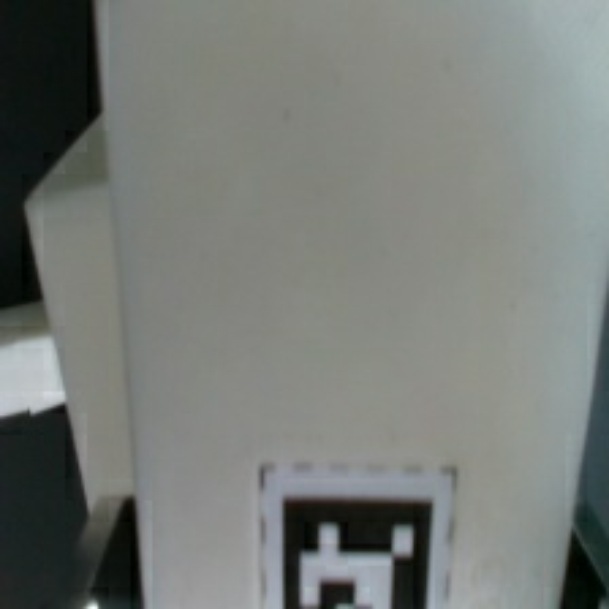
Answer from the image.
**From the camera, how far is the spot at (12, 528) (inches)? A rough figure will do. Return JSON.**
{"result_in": 10}

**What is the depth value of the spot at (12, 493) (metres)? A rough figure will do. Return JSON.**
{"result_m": 0.25}

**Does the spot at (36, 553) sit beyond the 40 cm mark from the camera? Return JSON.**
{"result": false}

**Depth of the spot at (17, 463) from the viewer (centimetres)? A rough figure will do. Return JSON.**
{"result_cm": 25}

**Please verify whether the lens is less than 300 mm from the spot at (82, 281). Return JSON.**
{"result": true}

